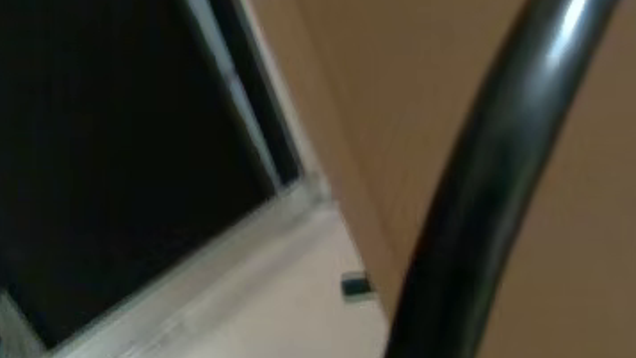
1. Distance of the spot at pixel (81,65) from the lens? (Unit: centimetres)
45.3 centimetres.
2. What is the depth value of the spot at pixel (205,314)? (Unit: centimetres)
Depth: 39.1 centimetres.
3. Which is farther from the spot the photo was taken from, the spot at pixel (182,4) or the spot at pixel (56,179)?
Farther: the spot at pixel (182,4)
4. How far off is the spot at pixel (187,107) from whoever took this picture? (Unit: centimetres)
Its depth is about 51.0 centimetres.
